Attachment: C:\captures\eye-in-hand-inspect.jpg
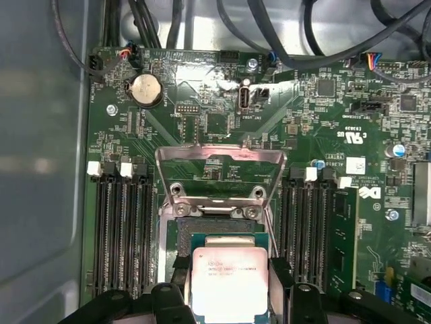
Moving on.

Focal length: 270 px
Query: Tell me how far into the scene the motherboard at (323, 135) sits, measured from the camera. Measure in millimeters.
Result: 184 millimetres
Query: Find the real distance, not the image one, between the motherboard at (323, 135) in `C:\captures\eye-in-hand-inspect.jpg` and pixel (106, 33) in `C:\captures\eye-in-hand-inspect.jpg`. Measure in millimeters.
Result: 175 millimetres
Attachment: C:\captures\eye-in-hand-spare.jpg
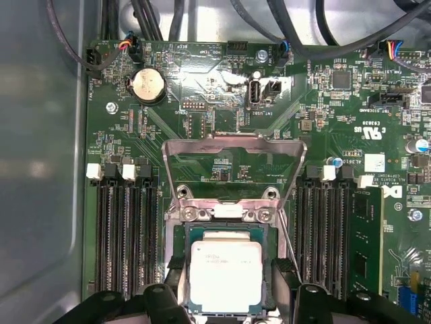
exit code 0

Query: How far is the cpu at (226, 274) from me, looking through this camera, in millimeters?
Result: 157 millimetres
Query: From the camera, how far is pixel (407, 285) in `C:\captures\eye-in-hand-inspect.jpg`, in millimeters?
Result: 157 millimetres
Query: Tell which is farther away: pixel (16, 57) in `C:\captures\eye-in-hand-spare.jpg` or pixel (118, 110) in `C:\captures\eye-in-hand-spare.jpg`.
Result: pixel (118, 110) in `C:\captures\eye-in-hand-spare.jpg`
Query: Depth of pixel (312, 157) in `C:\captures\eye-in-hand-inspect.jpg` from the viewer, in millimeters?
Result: 184 millimetres
